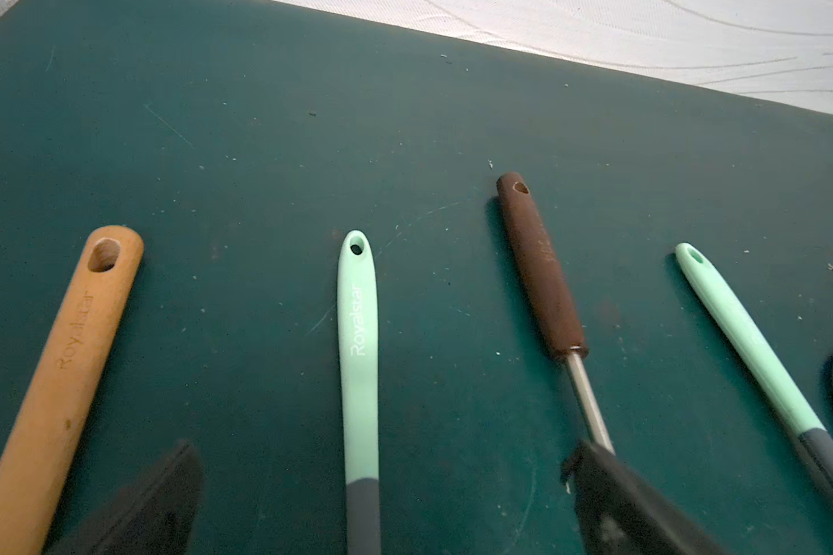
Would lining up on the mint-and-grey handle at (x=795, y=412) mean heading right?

yep

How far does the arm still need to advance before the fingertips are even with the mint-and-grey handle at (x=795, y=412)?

7 cm from the fingertips.

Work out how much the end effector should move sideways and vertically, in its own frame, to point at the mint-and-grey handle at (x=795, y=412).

Move 20 cm right and 6 cm down.

